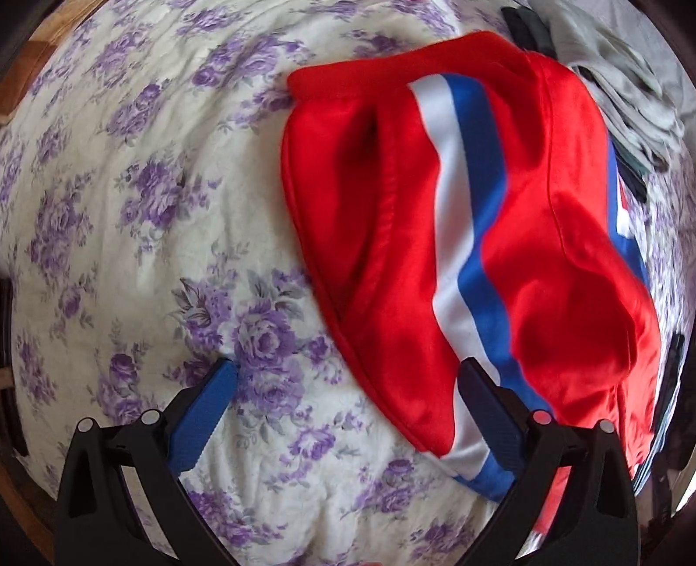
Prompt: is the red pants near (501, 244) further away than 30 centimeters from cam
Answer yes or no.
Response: No.

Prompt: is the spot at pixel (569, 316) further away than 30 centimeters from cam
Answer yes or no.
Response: No.

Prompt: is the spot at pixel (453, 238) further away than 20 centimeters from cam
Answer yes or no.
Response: No.

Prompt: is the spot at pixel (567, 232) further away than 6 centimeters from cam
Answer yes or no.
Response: Yes.

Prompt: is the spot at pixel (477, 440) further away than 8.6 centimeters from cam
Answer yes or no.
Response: Yes.

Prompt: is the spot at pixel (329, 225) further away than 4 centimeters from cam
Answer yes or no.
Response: Yes.

